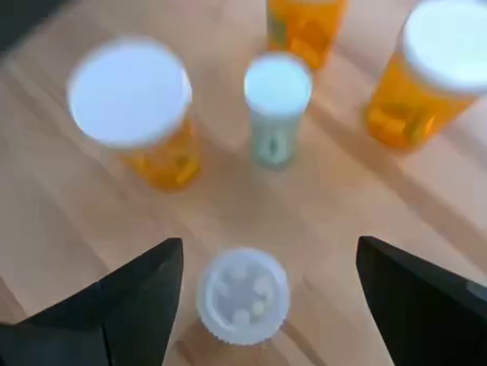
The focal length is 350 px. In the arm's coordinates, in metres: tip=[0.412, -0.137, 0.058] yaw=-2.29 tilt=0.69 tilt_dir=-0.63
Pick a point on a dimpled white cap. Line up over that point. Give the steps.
Dimpled white cap: at (242, 295)
Where the gripper would land: (276, 252)
Gap right in the image ≈ -0.011 m
Gap up in the image ≈ -0.013 m
Image right, in the arm's axes = (cos(yaw), sin(yaw)) = (cos(-2.29), sin(-2.29)) = (-0.659, -0.752)
Image up, in the arm's axes = (-sin(yaw), cos(yaw)) = (0.752, -0.659)
Move = gap right × image right + gap up × image up = -0.011 × (-0.659, -0.752) + (-0.013) × (0.752, -0.659) = (-0.003, 0.017) m
Goal = tip + move = (0.412, -0.137) + (-0.003, 0.017) = (0.409, -0.120) m
Distance to move = √((-0.003)² + 0.017²) = 0.017 m
Already lined up (within 0.02 m)? 0.017 < 0.02, so yes
